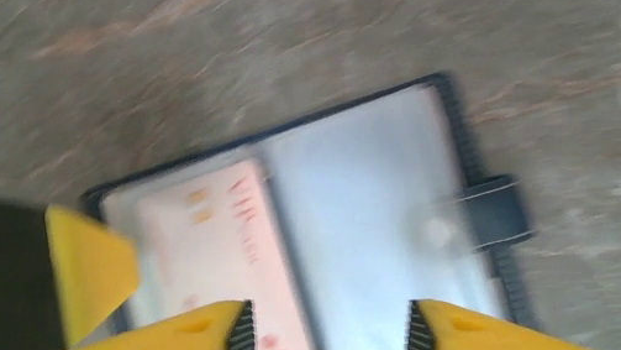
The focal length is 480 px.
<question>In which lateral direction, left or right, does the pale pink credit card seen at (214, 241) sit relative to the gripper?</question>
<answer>left</answer>
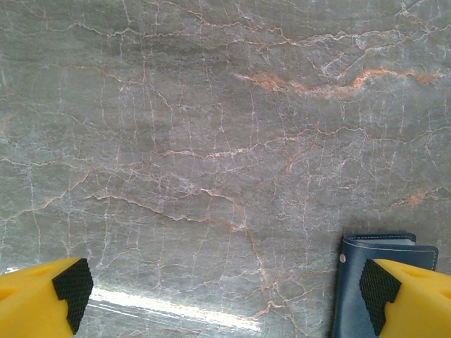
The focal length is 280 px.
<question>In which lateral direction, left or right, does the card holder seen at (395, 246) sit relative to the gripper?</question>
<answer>right</answer>
